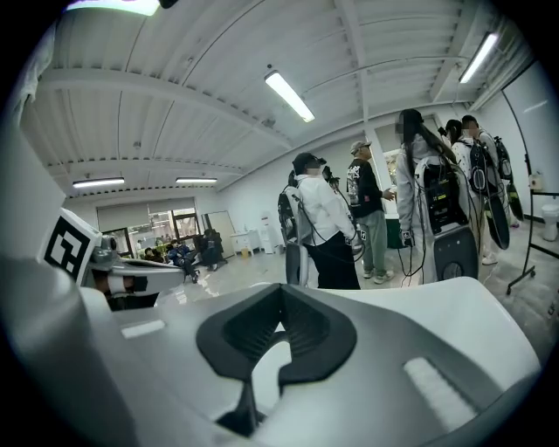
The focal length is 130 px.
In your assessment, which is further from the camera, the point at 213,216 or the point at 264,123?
the point at 213,216

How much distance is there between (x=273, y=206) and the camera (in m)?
3.749

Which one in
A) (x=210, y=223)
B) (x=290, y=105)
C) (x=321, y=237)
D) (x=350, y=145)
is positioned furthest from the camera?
(x=210, y=223)

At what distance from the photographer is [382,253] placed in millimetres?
1239

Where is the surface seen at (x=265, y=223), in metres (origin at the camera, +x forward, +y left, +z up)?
(3.808, 0.504, -0.096)

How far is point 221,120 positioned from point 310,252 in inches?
93.56

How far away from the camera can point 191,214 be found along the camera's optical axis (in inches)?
161.77

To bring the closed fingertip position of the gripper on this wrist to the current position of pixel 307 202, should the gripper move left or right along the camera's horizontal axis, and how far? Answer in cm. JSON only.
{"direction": "right", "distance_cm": 18.1}

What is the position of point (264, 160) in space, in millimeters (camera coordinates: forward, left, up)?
(3511, 513, 1704)

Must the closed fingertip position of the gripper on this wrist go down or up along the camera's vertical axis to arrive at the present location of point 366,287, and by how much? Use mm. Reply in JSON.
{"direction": "down", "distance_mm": 743}

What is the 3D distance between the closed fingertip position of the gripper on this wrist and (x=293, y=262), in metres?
1.004

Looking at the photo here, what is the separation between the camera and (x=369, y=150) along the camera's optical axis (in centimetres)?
126.5

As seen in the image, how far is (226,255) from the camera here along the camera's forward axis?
430.1cm

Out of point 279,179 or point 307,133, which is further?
point 279,179

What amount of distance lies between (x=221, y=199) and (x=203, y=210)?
2.853 feet

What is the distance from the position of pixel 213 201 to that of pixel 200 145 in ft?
8.962

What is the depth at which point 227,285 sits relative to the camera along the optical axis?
7.463 ft

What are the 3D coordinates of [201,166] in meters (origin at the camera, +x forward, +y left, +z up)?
(2.869, 2.028, 1.361)

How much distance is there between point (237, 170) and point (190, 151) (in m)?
1.583

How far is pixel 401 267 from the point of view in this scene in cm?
137.3

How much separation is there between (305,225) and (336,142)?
9.451 ft

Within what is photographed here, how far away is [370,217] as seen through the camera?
4.089ft

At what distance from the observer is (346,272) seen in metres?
0.913

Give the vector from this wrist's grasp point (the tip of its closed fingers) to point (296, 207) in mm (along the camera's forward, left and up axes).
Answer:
(777, -102, 143)

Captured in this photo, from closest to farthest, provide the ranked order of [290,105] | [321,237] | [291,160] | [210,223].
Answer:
[321,237] → [290,105] → [291,160] → [210,223]

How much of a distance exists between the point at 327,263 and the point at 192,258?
10.733 feet

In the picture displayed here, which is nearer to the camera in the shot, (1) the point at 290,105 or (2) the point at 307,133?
(1) the point at 290,105
